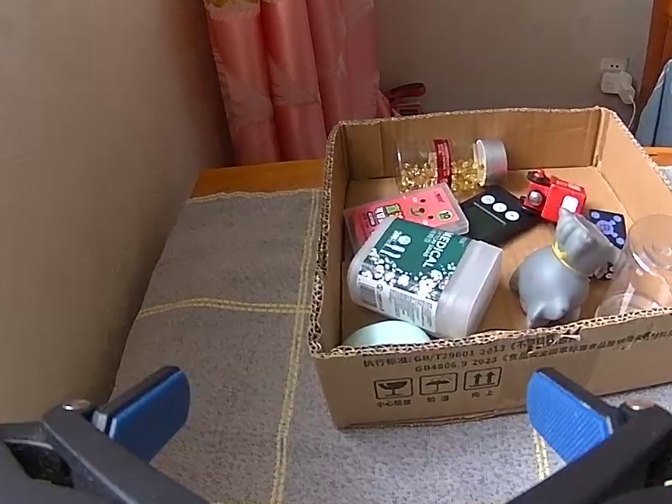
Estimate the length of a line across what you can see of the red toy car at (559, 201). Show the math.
Physical size ~ 4.4 cm
Opposite edges: (528, 188), (582, 212)
Apparent size = sqrt((582 - 528)**2 + (212 - 188)**2) = 59 px
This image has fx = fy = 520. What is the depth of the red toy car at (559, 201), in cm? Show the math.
Depth = focal length * physical size / apparent size = 520 * 4.4 / 59 = 38.8 cm
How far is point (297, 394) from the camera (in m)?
0.32
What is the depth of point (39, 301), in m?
0.29
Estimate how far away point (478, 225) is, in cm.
39.7
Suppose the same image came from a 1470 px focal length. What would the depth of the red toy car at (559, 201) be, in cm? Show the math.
Depth = focal length * physical size / apparent size = 1470 * 4.4 / 59 = 109.6 cm
